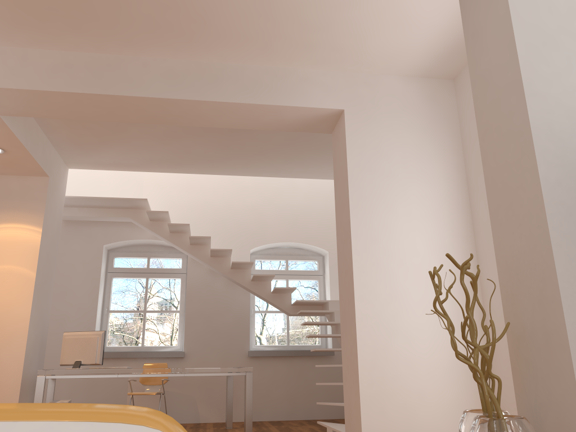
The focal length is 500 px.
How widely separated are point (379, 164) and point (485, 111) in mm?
2312

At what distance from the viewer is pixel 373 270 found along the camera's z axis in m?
4.18

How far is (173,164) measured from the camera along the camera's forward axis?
675 cm

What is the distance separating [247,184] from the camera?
8.46 metres

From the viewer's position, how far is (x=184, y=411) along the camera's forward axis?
23.8 ft

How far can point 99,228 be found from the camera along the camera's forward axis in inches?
310

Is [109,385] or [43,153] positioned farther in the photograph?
[109,385]

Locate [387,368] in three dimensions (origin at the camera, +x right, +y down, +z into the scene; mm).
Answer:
(790, 1204, 3948)

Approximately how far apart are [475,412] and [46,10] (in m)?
4.01

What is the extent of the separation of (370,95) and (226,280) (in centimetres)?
427

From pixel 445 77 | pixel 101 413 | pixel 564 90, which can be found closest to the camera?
pixel 101 413

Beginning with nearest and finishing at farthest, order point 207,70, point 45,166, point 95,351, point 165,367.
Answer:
point 207,70, point 95,351, point 45,166, point 165,367

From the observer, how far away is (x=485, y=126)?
85.4 inches

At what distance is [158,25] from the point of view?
13.3 feet

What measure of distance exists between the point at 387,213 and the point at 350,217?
1.12 ft

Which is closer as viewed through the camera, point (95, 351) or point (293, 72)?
point (293, 72)

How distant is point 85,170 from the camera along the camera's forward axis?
8.12 metres

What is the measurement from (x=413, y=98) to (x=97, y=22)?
286cm

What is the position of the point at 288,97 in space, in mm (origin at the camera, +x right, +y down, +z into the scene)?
(3, -1080, 4550)

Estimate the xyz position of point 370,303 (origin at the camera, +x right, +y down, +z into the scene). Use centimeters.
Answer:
(68, 72, 409)

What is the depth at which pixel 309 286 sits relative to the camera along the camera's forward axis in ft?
33.6

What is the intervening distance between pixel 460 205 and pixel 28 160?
15.1 feet

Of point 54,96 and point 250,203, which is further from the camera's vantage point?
point 250,203
